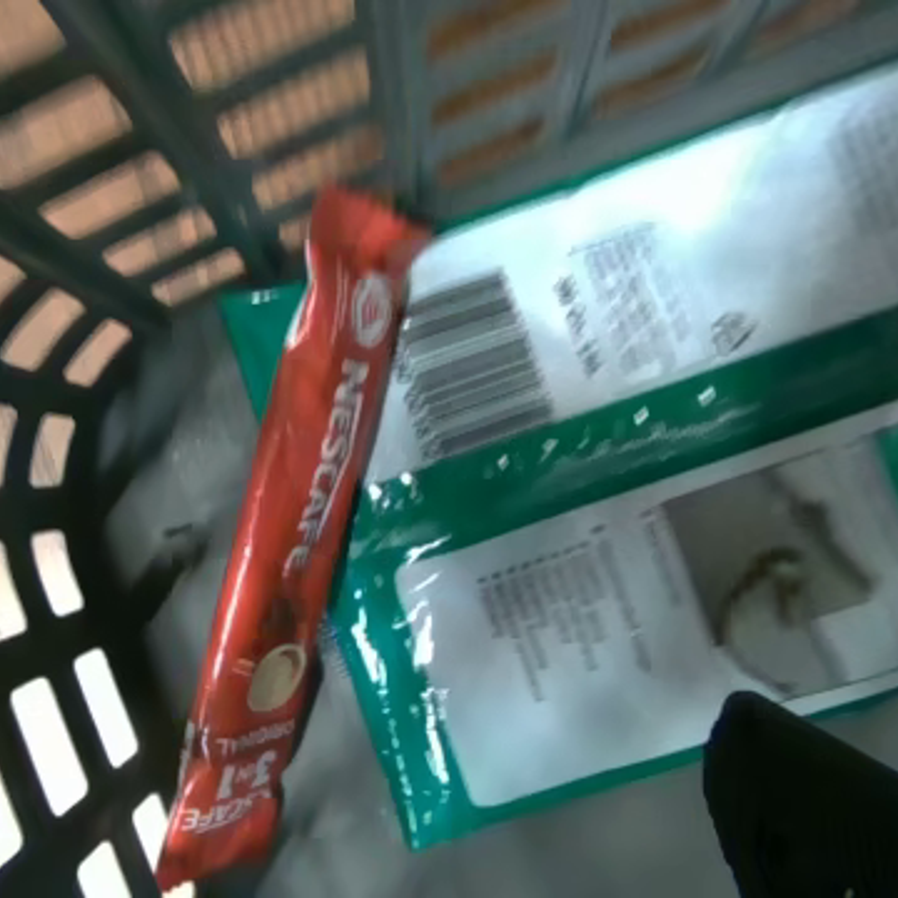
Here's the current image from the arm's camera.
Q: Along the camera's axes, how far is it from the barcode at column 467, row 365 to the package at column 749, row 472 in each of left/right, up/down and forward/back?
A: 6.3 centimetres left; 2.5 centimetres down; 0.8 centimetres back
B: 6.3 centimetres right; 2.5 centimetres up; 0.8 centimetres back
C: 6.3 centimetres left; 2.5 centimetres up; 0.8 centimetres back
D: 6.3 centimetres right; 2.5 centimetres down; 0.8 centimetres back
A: D
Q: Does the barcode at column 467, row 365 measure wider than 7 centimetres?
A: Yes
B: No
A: B
